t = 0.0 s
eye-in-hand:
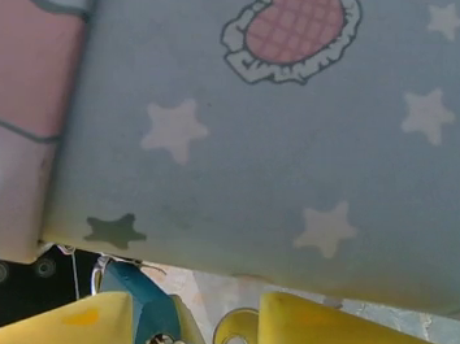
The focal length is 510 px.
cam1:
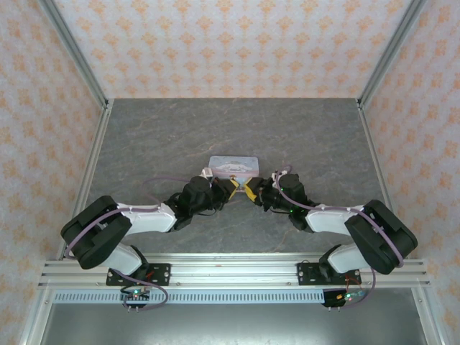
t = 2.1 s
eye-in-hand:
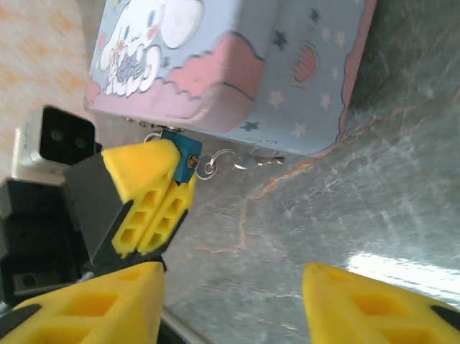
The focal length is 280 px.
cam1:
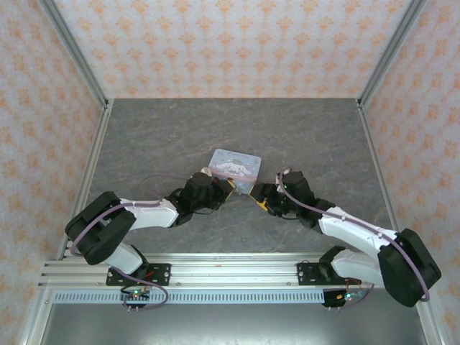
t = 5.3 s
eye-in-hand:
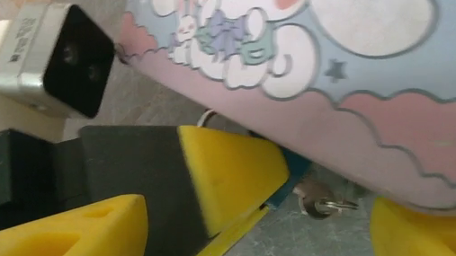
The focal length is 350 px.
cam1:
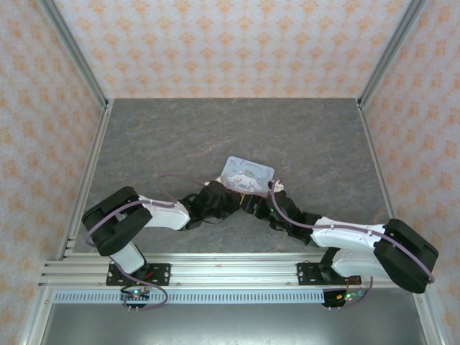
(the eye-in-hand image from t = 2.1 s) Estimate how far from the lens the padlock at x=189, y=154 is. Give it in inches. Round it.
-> 6in
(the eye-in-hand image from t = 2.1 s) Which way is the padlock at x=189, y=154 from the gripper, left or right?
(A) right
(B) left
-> B
